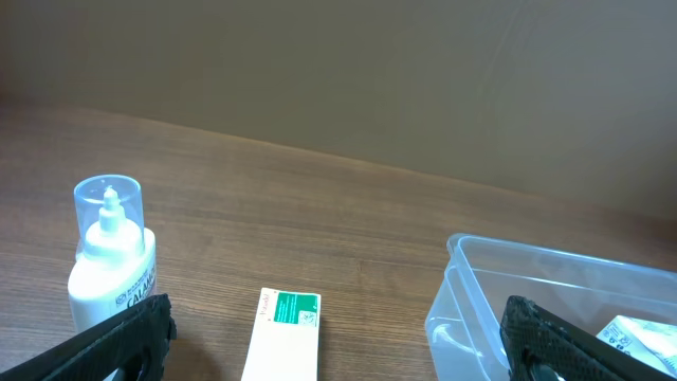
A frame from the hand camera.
Are the gripper fingertips closer than 20 in to the small bottle? Format: JSON
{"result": true}
Along the approach vector, what's the offset from the TCP to the container seen at (590, 289) in inches? No need to be exact. Format: JSON
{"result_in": 7}
left or right of the gripper, the container seen at (590, 289)? Format: JSON
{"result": "right"}
